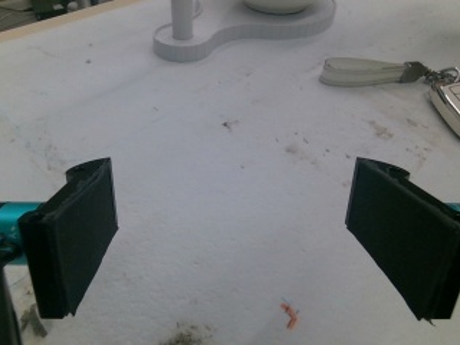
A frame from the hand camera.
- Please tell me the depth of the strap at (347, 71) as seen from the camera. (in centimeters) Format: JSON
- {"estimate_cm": 26.6}
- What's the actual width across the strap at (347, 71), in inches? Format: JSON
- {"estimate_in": 0.9}
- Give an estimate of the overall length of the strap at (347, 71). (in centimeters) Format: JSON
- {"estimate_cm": 7.5}
